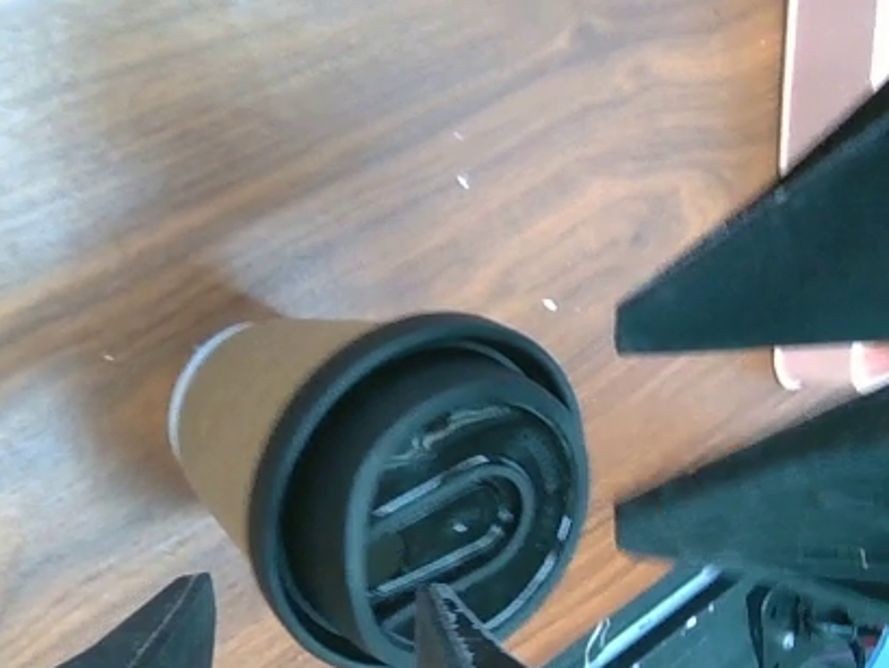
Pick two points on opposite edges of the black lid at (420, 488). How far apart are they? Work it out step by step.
Actual span ≈ 8.1 cm
Endpoints: (250, 552), (580, 429)
Span in pixels = √((580 − 250)² + (552 − 429)²) = 352 px
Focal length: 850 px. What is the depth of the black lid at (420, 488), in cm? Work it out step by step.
Depth = focal length × actual span / span in pixels = 850 × 8.1 / 352 = 19.6 cm
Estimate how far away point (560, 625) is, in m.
0.388
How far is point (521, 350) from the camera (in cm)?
19.7
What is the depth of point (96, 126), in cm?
22.5
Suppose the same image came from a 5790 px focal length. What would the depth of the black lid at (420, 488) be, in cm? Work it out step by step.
Depth = focal length × actual span / span in pixels = 5790 × 8.1 / 352 = 133.2 cm
